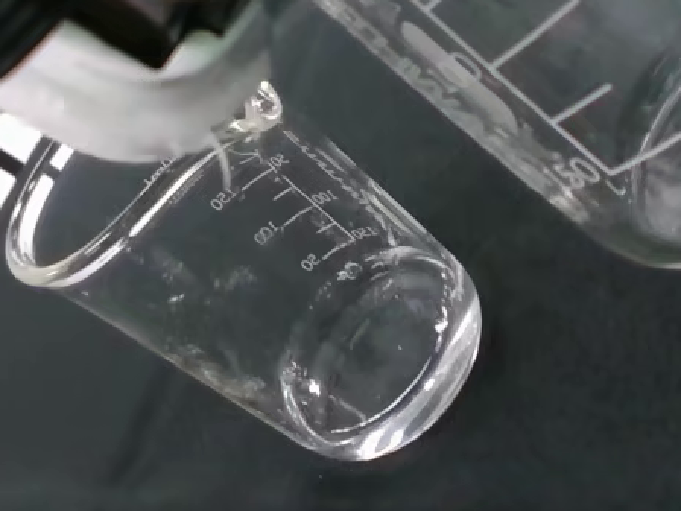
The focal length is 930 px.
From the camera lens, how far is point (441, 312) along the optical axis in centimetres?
23.5

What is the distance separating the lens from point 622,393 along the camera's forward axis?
199 millimetres

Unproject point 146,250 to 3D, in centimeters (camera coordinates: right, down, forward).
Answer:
(-3.7, -0.1, 18.0)

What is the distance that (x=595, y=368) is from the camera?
207 millimetres

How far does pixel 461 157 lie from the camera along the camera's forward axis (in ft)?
0.930

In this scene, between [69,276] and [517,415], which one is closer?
[69,276]

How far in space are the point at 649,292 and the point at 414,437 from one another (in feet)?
0.217

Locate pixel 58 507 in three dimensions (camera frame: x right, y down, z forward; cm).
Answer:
(-9.4, 8.4, 31.7)

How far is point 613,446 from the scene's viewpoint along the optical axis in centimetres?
19.3

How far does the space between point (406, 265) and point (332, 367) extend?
3.2 centimetres

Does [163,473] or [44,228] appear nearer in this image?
[44,228]

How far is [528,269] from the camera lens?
238mm

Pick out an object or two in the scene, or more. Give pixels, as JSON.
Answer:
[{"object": "held beaker", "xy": [599, 46]}]

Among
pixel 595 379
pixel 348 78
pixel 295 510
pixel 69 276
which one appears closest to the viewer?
pixel 69 276

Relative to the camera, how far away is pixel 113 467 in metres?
0.310

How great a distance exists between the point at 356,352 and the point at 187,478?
0.279 ft

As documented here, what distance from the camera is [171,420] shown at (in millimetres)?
304
